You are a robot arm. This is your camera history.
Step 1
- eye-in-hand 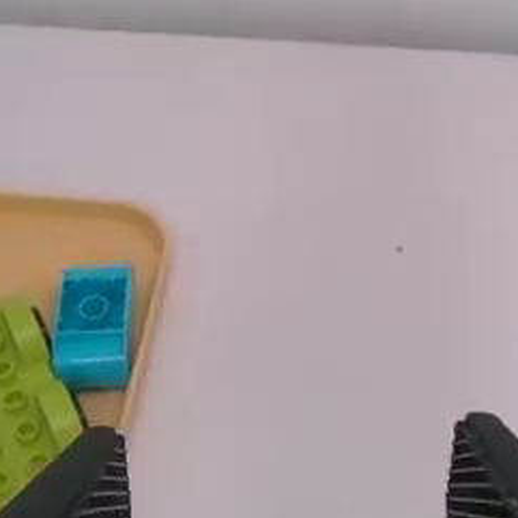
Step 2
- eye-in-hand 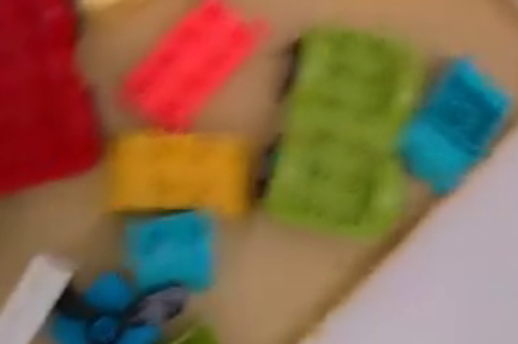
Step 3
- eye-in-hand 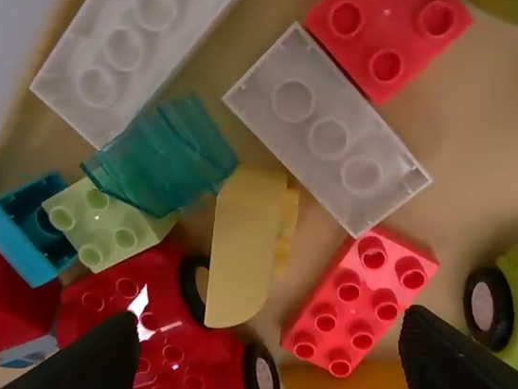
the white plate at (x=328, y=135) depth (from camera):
11.7 cm
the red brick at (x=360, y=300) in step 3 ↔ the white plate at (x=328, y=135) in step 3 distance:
6.5 cm
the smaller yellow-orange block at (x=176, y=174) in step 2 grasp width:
3.2 cm
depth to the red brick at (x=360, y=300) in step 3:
13.9 cm
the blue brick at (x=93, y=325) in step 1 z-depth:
36.9 cm
